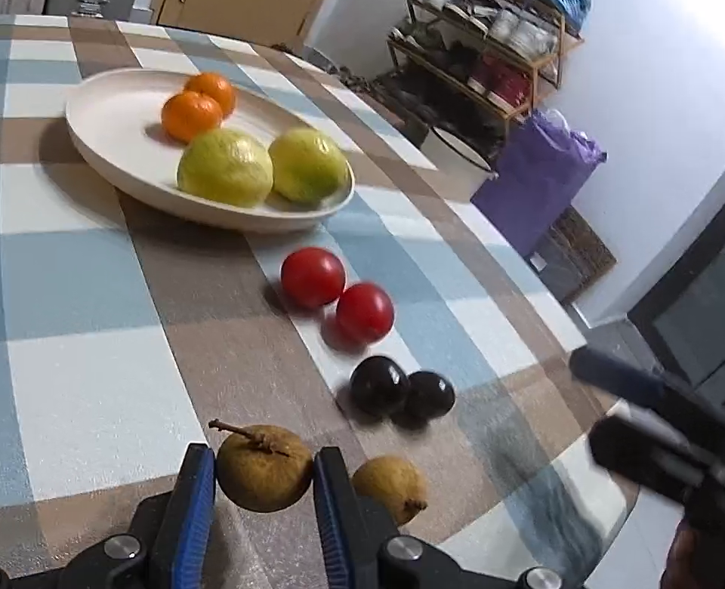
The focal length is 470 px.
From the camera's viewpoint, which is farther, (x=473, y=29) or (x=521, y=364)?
(x=473, y=29)

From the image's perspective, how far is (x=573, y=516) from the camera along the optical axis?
238 mm

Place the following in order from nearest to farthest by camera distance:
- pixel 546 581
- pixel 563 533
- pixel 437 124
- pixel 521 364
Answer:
pixel 546 581, pixel 563 533, pixel 521 364, pixel 437 124

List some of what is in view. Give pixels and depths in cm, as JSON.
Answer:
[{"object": "brown stemmed fruit", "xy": [263, 476], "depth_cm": 11.0}]

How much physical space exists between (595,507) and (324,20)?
278.5 centimetres

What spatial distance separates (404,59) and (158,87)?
73.55 inches

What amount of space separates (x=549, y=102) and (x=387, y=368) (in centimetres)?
170.3

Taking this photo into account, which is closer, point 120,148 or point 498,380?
point 120,148

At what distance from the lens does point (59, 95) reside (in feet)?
0.883

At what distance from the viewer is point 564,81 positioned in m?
1.491

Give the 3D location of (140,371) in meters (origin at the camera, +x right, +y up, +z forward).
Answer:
(-0.083, -0.029, 0.159)

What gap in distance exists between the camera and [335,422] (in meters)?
0.193

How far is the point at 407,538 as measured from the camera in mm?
83

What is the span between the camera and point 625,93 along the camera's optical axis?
1333mm

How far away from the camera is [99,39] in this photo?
0.384 metres

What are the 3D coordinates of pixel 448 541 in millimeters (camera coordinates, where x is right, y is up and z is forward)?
(42, -105, 180)

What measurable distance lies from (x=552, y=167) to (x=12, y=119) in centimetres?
141.3

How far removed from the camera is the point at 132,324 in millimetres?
171
